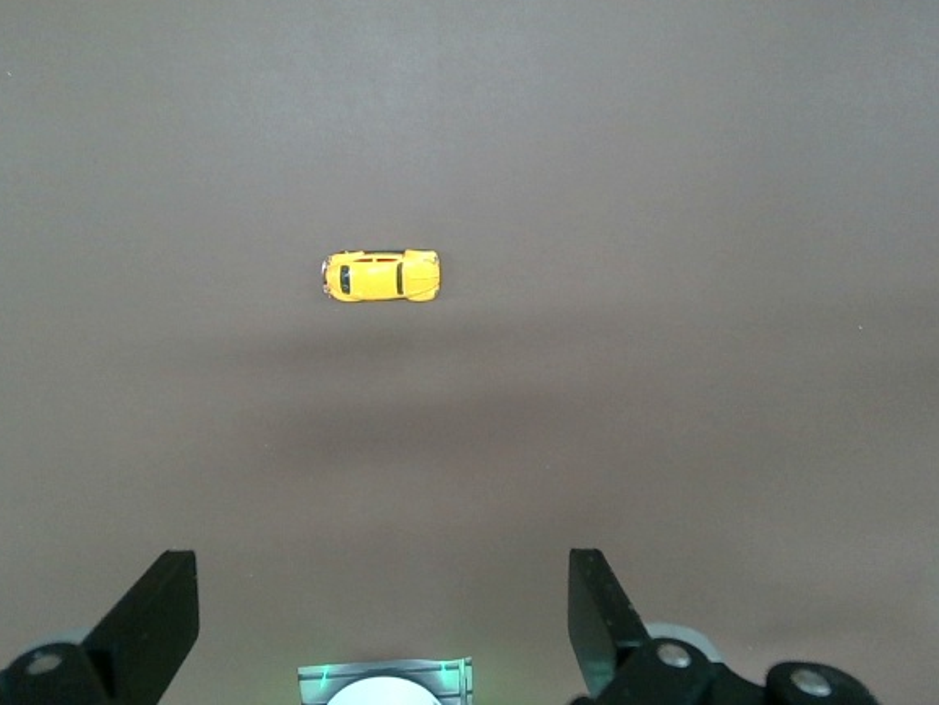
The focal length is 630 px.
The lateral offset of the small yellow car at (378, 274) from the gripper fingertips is 3.3 centimeters to the left.
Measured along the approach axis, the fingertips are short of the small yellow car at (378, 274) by 41.7 centimeters.
